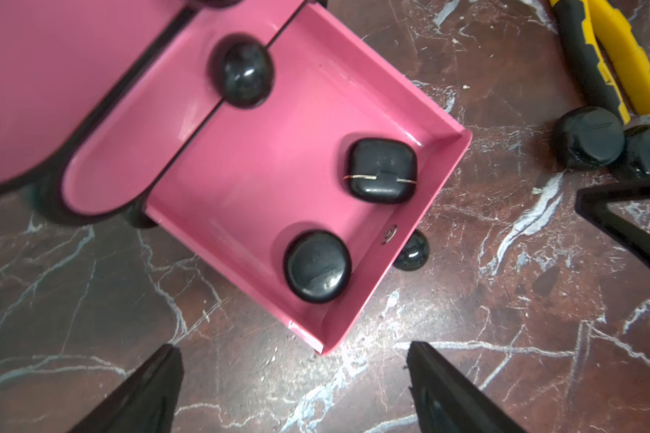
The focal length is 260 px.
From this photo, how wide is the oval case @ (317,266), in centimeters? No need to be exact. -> Roughly 5 cm.
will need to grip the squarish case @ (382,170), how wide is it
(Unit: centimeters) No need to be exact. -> I'd say 5 cm.
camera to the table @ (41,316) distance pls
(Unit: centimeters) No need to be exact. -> Looks like 20 cm.
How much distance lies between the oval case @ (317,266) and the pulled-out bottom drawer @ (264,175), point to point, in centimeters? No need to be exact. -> About 8 cm, straight-line.
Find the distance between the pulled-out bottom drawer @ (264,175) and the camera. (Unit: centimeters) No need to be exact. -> Depth: 20 cm.
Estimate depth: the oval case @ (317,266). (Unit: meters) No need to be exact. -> Looks like 0.18 m.
